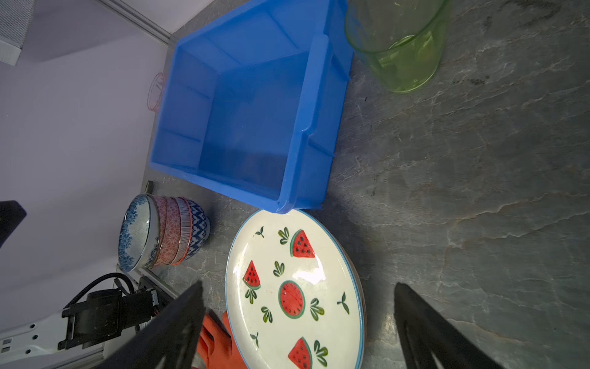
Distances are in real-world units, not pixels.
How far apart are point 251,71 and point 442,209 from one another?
15.21 inches

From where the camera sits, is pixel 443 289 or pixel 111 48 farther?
pixel 111 48

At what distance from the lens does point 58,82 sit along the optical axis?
1.885ft

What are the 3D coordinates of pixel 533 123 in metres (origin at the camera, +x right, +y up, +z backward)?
(0.199, 0.043, -0.175)

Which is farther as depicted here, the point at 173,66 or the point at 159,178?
the point at 159,178

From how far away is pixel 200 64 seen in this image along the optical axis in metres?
0.44

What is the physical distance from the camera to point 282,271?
0.27m

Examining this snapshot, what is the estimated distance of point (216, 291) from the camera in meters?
0.38

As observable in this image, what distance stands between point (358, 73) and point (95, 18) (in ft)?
2.77

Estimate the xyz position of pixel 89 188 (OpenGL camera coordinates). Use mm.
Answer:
(-633, -30, -625)

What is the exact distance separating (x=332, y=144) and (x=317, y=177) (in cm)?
5.0

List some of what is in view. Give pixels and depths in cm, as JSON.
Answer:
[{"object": "blue bin", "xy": [314, 95], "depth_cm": 19.1}]

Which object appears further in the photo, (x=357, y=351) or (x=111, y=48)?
(x=111, y=48)

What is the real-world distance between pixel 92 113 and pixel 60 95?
7.0 centimetres

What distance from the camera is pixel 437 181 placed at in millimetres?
209

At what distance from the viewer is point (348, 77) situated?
264 mm

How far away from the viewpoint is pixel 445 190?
20.5 centimetres

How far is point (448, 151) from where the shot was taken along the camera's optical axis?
0.679ft
